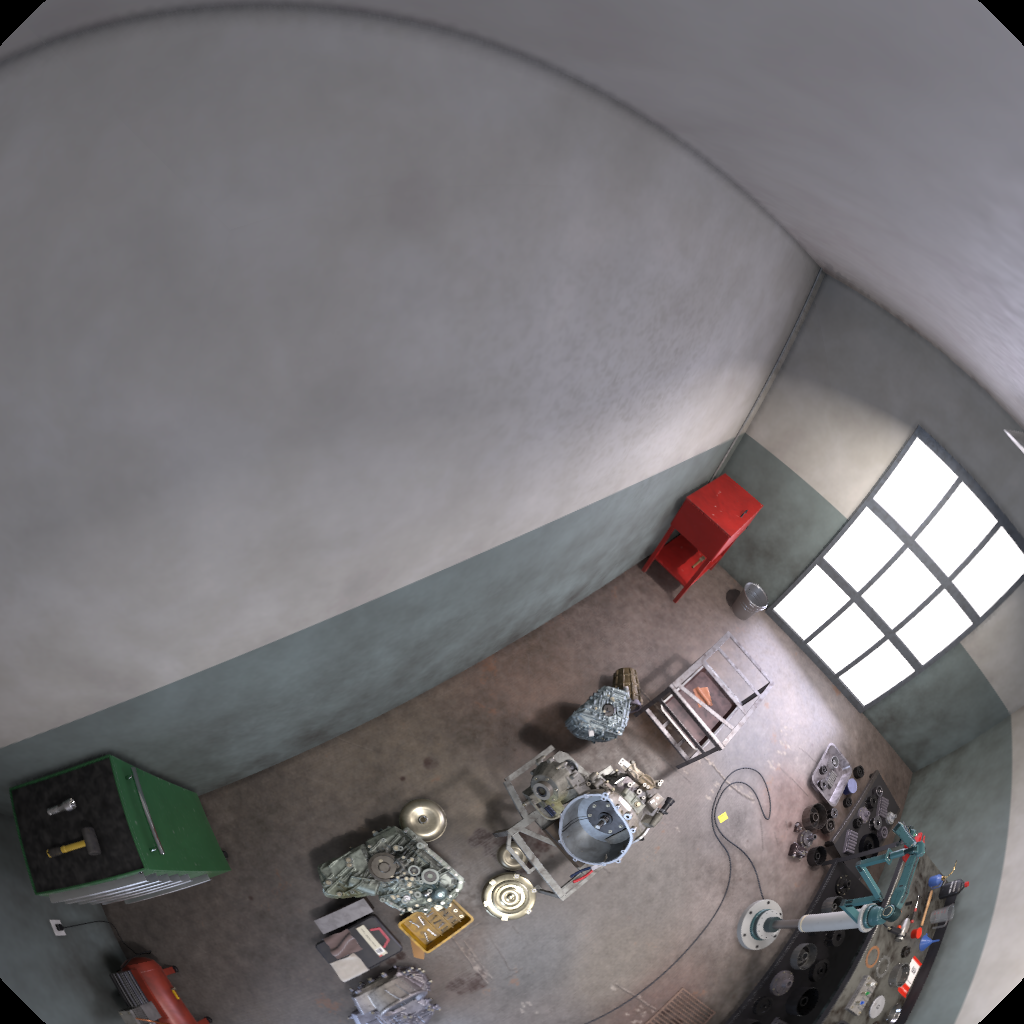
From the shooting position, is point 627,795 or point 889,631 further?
point 889,631

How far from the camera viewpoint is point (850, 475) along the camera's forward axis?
2.513 meters

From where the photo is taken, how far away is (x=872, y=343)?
2051 millimetres

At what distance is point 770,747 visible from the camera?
7.919 feet

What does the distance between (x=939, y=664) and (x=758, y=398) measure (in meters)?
2.873

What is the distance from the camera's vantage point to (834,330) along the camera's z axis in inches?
88.91

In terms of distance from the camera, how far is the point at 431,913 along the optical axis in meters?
1.396

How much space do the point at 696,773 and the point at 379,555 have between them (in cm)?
252.0

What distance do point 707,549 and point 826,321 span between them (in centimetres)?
202.9

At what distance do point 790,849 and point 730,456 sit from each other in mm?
3276

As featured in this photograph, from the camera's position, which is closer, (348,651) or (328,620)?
(328,620)

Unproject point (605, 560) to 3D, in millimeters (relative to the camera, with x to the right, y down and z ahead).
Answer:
(645, 335, 2818)

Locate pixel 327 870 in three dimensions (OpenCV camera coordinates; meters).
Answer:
(-0.852, 1.656, 1.288)

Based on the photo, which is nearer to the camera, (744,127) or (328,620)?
(744,127)

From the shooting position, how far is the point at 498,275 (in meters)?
0.826

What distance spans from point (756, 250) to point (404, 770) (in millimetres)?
3172

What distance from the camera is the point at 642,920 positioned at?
4.852 feet

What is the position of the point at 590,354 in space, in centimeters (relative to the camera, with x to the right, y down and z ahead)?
(24.4, -48.9, 121.8)

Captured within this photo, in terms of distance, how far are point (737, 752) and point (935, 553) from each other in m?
2.182

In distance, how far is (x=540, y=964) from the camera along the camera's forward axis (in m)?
1.252

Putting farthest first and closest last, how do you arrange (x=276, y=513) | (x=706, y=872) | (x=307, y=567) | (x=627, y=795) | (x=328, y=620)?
(x=706, y=872) > (x=627, y=795) > (x=328, y=620) > (x=307, y=567) > (x=276, y=513)

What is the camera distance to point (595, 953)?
1.317 metres

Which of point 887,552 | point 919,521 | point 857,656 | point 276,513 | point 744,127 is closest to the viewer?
point 744,127
